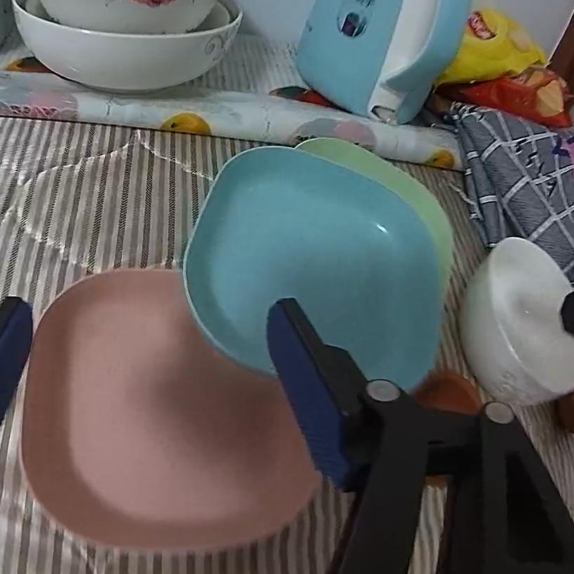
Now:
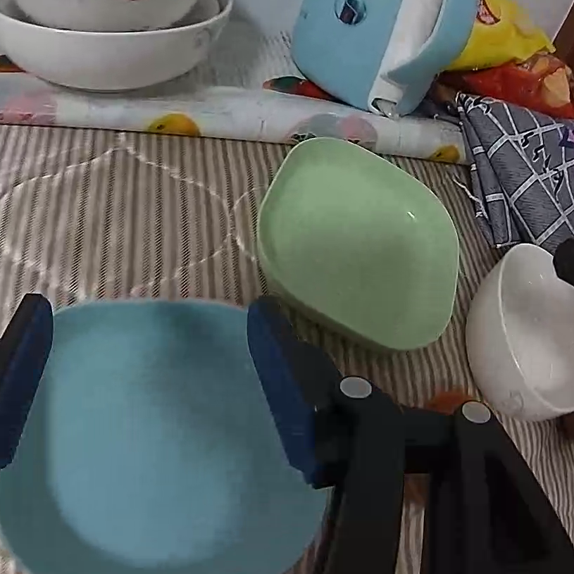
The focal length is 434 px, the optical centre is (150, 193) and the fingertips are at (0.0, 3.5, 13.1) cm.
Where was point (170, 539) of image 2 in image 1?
[177, 496]
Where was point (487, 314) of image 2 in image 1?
[480, 301]
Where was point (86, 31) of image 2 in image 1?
[108, 32]
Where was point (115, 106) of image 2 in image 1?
[132, 105]
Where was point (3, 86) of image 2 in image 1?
[28, 84]
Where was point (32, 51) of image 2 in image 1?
[57, 49]
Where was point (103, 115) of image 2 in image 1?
[121, 113]
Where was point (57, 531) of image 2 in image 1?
[75, 486]
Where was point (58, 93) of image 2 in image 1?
[79, 91]
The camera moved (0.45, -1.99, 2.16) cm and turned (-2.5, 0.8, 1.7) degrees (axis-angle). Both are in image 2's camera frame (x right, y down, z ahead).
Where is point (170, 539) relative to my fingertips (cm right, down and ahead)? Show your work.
Same point in image 1: (177, 496)
Lens distortion: too large to triangulate
Estimated depth ≈ 14.6 cm
Right of the camera ≈ 0.9 cm
Down from the camera ≈ 15.2 cm
Offset = (right, down, depth) − fingertips = (0.9, 15.2, 14.6) − (0.0, 3.5, 13.1) = (0.9, 11.7, 1.5) cm
Between the fingers? no
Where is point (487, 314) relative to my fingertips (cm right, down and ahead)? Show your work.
Same point in image 1: (480, 301)
Lens distortion: too large to triangulate
Estimated depth ≈ 19.0 cm
Right of the camera ≈ 19.7 cm
Down from the camera ≈ 7.1 cm
Offset = (right, down, depth) − fingertips = (19.7, 7.1, 19.0) − (0.0, 3.5, 13.1) = (19.7, 3.6, 5.9) cm
Between the fingers? no
